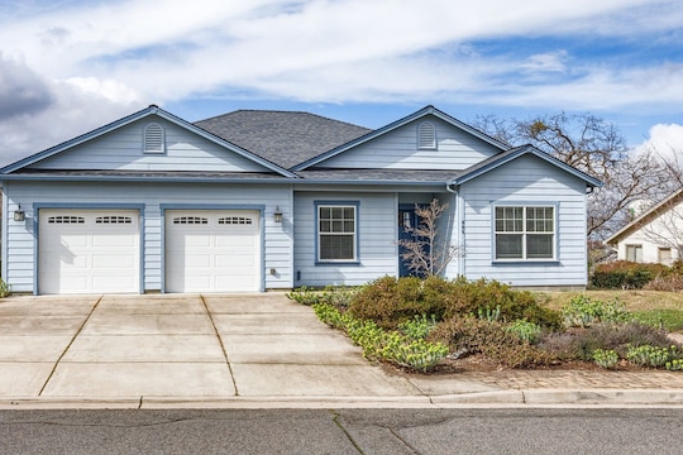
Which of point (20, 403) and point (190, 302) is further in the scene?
point (190, 302)

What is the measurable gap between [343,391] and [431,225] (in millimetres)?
11623

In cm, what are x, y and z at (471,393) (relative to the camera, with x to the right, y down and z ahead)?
(149, 191, 849)

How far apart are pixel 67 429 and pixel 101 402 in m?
1.14

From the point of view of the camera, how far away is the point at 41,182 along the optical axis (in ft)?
57.5

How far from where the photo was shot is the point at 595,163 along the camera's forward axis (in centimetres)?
3961

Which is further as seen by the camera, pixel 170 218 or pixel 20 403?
pixel 170 218

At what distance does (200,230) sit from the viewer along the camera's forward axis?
732 inches

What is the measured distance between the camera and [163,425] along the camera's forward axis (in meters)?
7.05

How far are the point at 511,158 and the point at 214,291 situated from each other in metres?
8.46

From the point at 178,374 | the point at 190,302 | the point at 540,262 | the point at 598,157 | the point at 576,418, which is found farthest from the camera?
the point at 598,157

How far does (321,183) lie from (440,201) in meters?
3.85

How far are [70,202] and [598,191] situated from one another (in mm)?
28839

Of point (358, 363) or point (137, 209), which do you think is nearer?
point (358, 363)

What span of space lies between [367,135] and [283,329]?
343 inches

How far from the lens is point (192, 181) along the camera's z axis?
1801cm

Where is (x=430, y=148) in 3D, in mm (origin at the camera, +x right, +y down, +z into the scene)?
(2529, -2244, 21027)

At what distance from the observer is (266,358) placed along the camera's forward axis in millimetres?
10457

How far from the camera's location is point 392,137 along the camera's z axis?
20900 mm

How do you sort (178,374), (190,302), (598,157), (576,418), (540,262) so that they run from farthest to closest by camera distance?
(598,157) → (540,262) → (190,302) → (178,374) → (576,418)

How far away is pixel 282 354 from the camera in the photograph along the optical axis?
10.8 m

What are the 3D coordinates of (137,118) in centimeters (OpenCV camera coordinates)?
(-508, -272, 1828)

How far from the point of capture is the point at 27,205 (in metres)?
17.5
